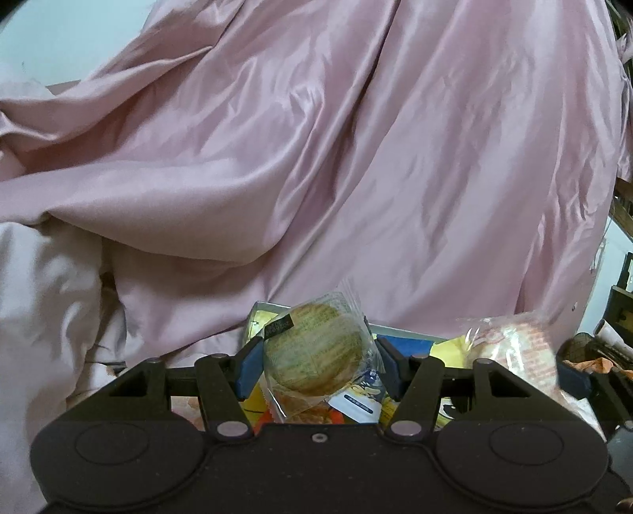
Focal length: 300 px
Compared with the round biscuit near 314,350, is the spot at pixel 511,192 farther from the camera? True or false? True
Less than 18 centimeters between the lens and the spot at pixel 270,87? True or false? False
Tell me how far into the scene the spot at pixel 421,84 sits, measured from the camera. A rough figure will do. 44 centimeters
